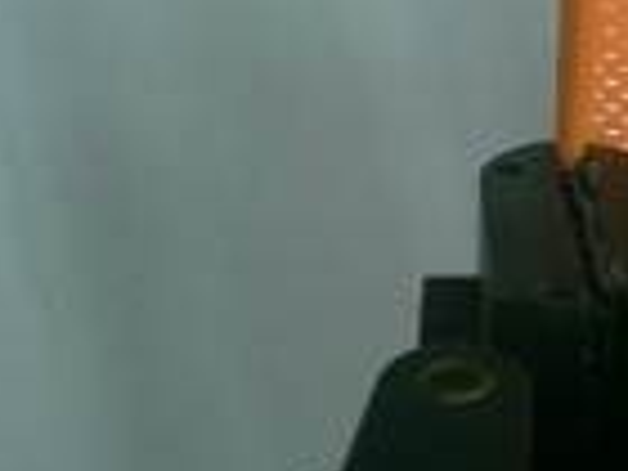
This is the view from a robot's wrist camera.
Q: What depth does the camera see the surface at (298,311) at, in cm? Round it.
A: Maybe 18cm.
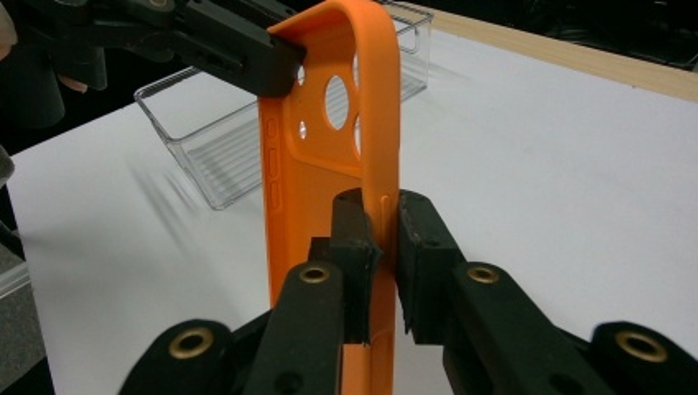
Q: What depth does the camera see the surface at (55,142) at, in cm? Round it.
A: Maybe 39cm.
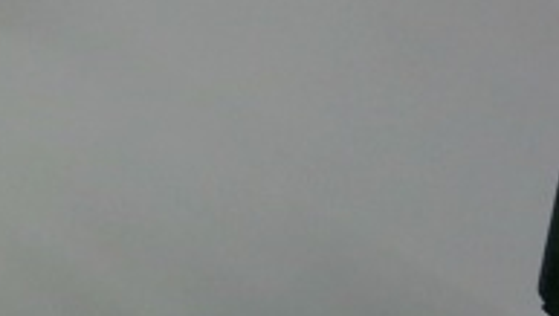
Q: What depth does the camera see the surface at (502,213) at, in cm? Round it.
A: Maybe 21cm.
